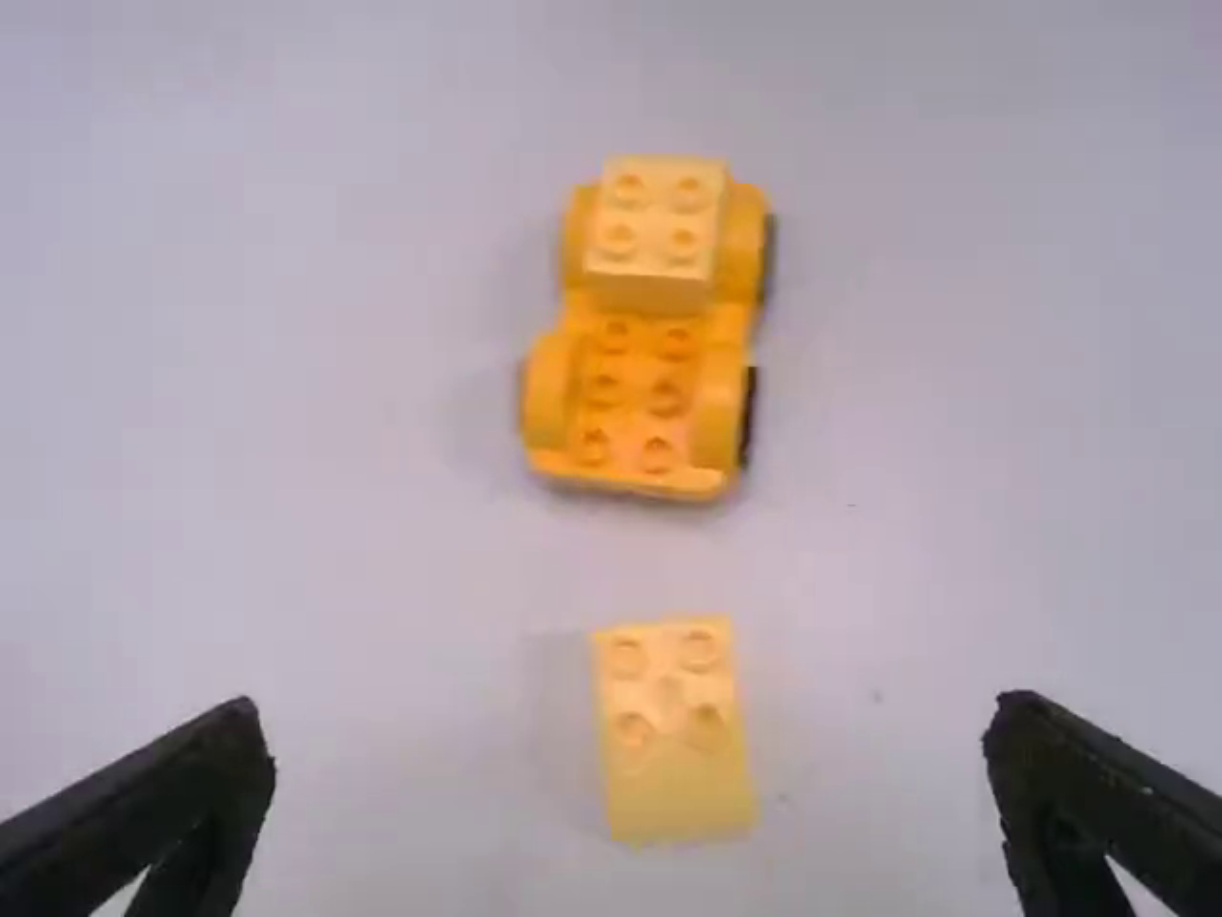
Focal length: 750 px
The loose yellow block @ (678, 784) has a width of 0.03 metres.
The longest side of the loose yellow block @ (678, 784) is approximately 0.05 metres.
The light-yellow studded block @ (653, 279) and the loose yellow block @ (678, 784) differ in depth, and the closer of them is the loose yellow block.
